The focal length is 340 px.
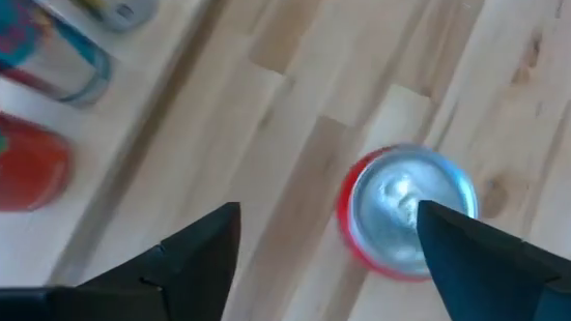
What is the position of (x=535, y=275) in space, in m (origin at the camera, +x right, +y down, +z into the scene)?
(0.045, 0.021, 0.058)

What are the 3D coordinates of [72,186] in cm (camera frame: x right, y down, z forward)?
(-15.3, 1.9, 24.7)

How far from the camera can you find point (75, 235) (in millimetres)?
246

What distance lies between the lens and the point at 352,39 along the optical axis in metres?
0.287

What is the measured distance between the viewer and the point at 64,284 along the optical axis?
0.282 metres

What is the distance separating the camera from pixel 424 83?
0.272 metres

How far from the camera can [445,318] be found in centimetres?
24.0

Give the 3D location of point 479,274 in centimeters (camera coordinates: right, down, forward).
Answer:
(4.4, 2.6, 7.4)

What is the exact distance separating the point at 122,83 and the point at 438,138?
249 mm

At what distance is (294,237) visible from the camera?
264 mm

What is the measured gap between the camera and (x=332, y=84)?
28.3 centimetres

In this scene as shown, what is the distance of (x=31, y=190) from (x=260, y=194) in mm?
152

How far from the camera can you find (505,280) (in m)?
0.066

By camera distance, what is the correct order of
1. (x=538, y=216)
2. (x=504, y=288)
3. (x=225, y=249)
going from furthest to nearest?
(x=538, y=216) > (x=225, y=249) > (x=504, y=288)

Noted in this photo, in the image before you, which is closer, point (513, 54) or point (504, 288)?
point (504, 288)

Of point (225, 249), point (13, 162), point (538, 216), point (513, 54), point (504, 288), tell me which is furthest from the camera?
point (513, 54)

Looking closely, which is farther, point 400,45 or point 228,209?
point 400,45

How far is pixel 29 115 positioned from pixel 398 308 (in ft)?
1.033

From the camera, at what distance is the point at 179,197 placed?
0.283 m

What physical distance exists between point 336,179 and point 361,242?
4.97 inches

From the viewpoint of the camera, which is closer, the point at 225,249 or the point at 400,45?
the point at 225,249

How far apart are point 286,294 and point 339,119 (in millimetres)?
145

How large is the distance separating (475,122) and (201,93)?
23.0cm
